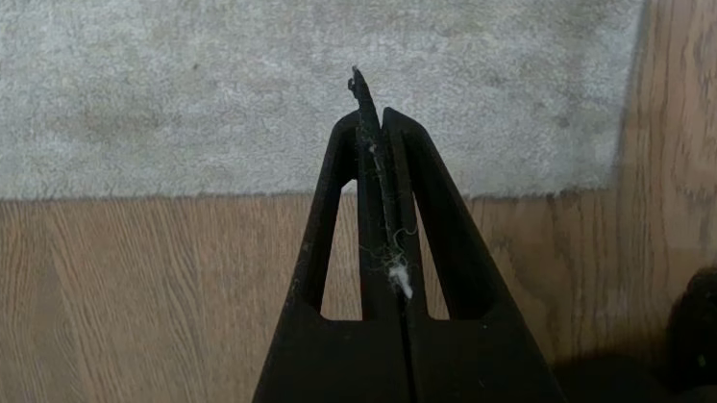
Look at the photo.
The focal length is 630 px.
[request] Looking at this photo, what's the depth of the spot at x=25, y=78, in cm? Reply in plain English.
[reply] Around 47.2cm.
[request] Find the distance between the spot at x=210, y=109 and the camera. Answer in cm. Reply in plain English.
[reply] It's 48.7cm away.
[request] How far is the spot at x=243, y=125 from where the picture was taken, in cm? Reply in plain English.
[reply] 49.3cm.
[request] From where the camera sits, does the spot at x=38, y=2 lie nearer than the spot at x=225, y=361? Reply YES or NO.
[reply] YES
